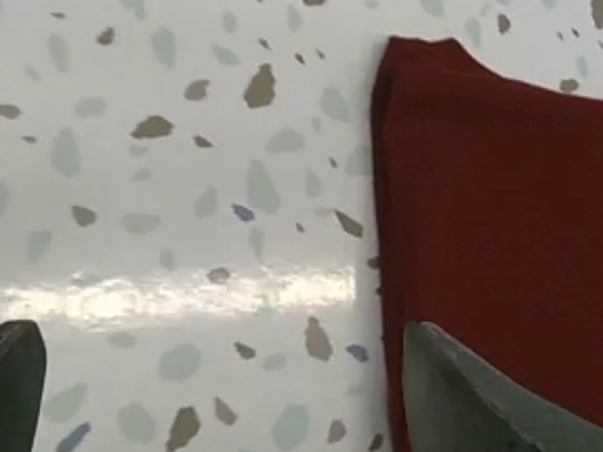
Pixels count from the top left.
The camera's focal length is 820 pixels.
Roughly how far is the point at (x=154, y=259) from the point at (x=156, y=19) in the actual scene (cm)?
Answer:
Close to 11.4 centimetres.
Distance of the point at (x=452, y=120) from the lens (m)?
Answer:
Close to 0.417 metres.
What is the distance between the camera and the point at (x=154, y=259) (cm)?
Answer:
The depth is 36.0 centimetres.
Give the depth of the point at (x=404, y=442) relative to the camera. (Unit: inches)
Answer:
15.0 inches or so.
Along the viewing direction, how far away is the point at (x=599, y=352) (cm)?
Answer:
I'd say 43.1 centimetres.
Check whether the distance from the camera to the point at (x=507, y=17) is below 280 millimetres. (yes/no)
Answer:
no
